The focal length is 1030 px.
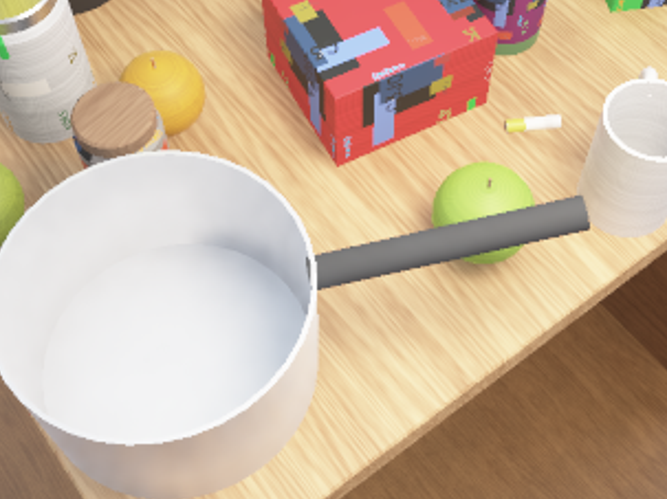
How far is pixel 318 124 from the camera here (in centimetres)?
80.1

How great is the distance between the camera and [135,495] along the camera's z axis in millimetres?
673

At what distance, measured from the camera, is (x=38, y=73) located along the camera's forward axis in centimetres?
74.4

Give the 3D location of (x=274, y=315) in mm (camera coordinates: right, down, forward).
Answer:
(-42, 47, 736)

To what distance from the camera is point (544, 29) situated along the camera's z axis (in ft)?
2.858

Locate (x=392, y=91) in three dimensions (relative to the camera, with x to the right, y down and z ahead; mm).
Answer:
(44, -117, 755)

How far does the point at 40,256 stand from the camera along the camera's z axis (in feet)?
2.239

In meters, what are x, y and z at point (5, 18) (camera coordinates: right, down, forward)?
(-0.224, -0.158, 0.698)

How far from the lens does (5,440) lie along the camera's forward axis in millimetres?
1658

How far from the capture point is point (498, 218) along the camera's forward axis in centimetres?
61.8

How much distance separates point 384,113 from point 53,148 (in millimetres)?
266

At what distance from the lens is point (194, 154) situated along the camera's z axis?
671 millimetres

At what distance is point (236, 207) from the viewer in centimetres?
70.8
